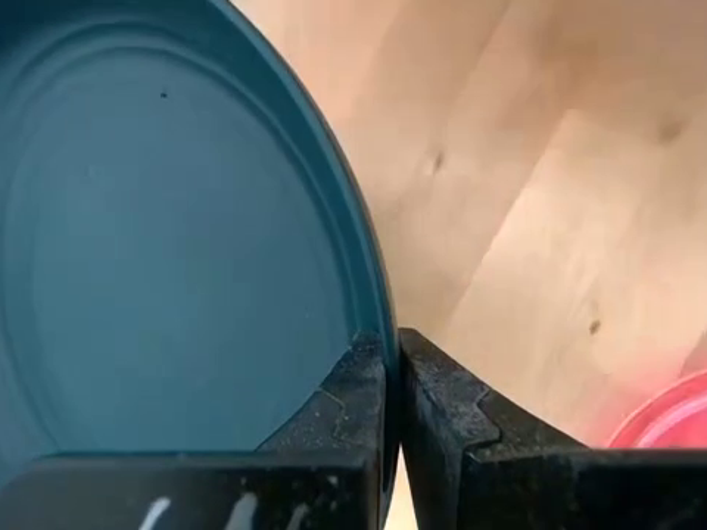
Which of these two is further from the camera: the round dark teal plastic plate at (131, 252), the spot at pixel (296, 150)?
round dark teal plastic plate at (131, 252)
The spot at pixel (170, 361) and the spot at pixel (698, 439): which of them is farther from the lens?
spot at pixel (698, 439)
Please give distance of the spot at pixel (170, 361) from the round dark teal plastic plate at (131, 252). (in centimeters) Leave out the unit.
3.4
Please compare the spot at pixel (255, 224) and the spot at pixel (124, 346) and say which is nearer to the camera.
spot at pixel (255, 224)
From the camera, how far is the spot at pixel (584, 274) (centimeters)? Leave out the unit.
20.5
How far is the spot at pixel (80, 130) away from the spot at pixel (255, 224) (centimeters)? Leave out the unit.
6.8
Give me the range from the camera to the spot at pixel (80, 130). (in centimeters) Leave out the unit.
14.2
